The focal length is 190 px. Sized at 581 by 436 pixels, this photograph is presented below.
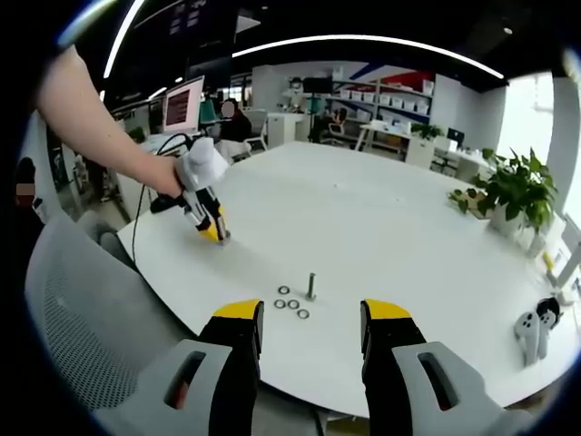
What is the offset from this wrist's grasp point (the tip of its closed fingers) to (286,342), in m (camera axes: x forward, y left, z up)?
(0.099, 0.036, -0.120)

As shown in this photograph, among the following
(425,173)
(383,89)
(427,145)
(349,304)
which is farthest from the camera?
(383,89)

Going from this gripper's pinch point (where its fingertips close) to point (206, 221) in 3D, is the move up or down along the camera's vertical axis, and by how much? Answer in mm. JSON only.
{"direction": "up", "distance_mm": 48}

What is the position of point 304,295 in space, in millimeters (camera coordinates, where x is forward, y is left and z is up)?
(298, -1, -129)

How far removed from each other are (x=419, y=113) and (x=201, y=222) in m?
5.418

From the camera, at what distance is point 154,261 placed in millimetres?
322

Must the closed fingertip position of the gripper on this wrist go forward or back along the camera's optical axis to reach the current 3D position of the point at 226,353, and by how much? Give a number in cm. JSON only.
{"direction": "back", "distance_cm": 7.3}

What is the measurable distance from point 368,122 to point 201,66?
4479mm

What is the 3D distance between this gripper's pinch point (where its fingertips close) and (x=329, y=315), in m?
0.171

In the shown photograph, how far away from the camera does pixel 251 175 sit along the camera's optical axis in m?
0.714

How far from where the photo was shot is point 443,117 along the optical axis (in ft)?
11.416

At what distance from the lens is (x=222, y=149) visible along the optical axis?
6.870ft

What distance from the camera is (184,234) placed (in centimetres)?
40.5

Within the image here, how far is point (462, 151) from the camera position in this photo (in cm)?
234.3

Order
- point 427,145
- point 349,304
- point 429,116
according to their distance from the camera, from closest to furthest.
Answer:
point 349,304 → point 427,145 → point 429,116

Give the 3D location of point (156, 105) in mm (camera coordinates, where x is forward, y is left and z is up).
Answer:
(2895, 3442, 2593)

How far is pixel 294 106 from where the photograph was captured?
15.208 feet

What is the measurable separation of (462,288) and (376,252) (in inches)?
8.84

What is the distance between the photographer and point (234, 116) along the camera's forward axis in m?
2.042

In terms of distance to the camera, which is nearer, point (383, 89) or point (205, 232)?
point (205, 232)

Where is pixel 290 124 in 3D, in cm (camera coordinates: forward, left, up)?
(357.3, 26.9, 186.5)

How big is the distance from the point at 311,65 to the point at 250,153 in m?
4.398

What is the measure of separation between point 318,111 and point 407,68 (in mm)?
2941

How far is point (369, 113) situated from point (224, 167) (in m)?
5.394

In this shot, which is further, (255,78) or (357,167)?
(255,78)

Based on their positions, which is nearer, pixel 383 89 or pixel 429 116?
pixel 429 116

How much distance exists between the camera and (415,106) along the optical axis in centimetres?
377.0
